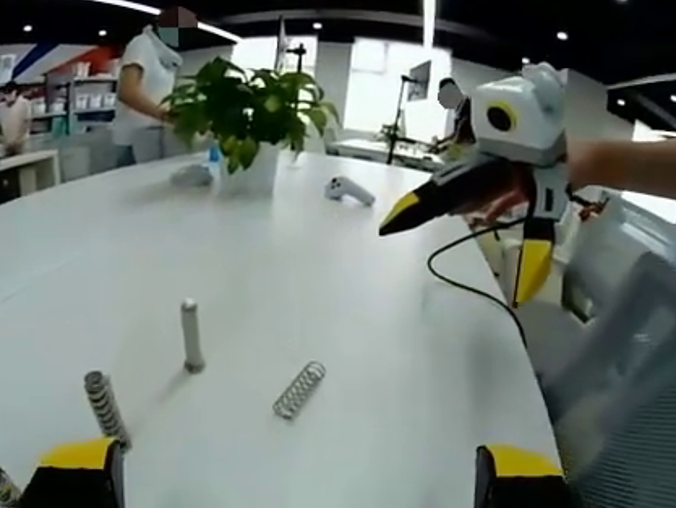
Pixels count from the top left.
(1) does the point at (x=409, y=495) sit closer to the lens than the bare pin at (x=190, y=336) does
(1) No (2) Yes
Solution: 2
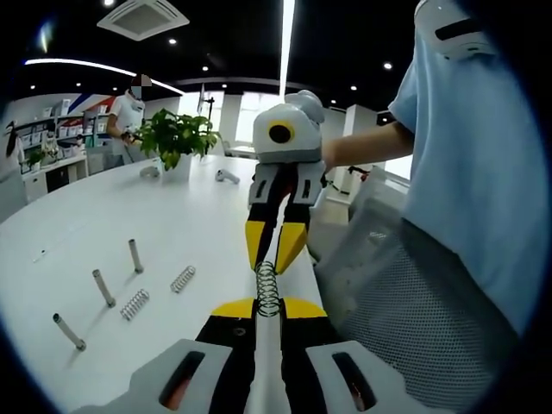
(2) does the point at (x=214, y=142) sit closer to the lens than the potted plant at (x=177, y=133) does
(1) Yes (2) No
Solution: 2
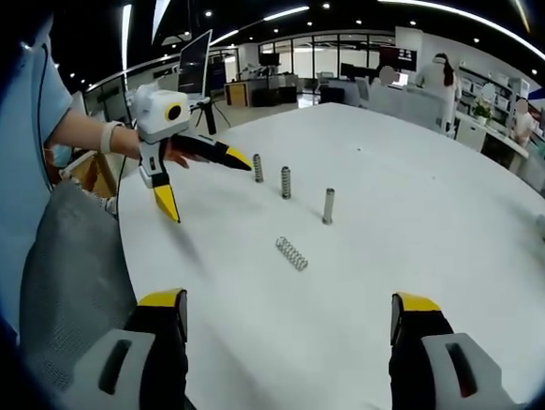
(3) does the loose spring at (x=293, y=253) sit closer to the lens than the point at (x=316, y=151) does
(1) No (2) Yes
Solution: 2
